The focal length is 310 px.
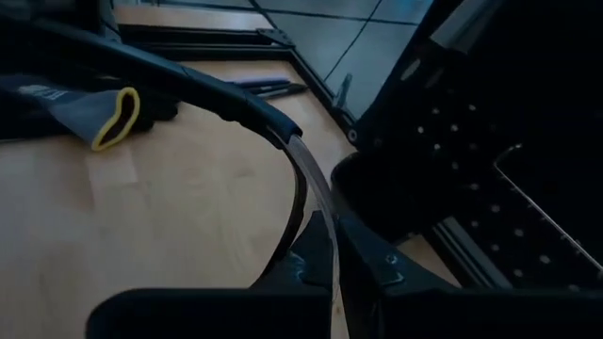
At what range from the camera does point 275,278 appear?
0.201 ft

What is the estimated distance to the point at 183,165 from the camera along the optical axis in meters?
0.357

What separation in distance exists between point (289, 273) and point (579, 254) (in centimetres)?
34.1

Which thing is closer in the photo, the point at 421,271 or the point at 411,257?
the point at 421,271

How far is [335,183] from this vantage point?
30.7 cm

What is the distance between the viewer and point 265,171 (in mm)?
388

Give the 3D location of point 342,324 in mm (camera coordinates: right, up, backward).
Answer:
(36, -146, -290)

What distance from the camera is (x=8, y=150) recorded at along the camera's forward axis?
0.306 m

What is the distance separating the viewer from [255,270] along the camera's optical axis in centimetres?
30.0

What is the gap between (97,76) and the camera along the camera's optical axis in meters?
0.383

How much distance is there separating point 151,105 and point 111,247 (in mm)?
182

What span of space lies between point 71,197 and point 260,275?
0.650 feet

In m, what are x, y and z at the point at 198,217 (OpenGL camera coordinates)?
(-0.111, -0.049, -0.319)

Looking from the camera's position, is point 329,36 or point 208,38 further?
point 329,36

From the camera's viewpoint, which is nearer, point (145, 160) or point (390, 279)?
point (390, 279)

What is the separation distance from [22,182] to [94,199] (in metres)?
0.066

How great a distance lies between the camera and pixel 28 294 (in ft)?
0.772
